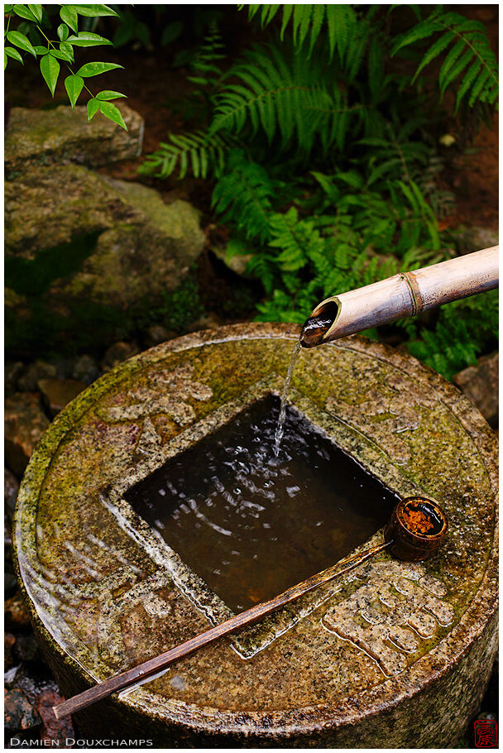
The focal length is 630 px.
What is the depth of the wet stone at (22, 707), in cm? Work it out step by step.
Edges: (18, 689), (18, 731)
Real size: about 20.0 cm
Size in the image = 731 - 689 = 42 px
Depth = focal length * real size / size in the image = 630 * 20.0 / 42 = 300.0 cm
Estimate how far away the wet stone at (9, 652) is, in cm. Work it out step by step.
Edges: (7, 632), (7, 671)
Real size: about 20.0 cm
Size in the image = 671 - 632 = 39 px
Depth = focal length * real size / size in the image = 630 * 20.0 / 39 = 323.1 cm
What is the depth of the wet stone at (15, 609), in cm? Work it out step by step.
Edges: (17, 594), (17, 629)
Real size: about 18.3 cm
Size in the image = 629 - 594 = 35 px
Depth = focal length * real size / size in the image = 630 * 18.3 / 35 = 329.4 cm
